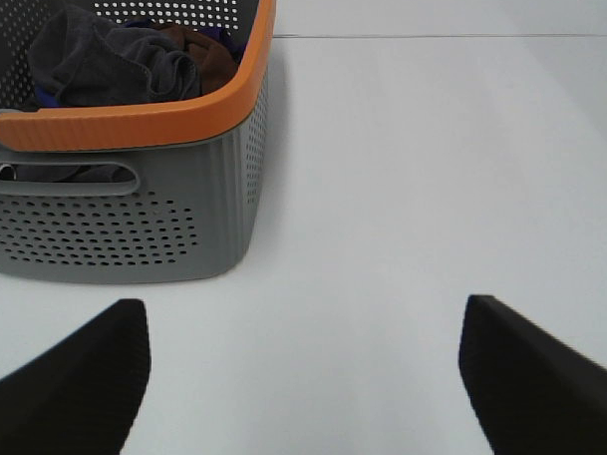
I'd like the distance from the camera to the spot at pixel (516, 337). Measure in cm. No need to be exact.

Approximately 10 centimeters

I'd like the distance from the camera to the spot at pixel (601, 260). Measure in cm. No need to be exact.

Approximately 46 centimeters

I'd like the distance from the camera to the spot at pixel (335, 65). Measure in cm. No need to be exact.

Approximately 66 centimeters

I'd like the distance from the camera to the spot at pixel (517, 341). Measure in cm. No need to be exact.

Approximately 10 centimeters

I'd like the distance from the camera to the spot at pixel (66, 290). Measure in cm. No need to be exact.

Approximately 42 centimeters

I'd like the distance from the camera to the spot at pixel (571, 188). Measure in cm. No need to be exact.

Approximately 52 centimeters

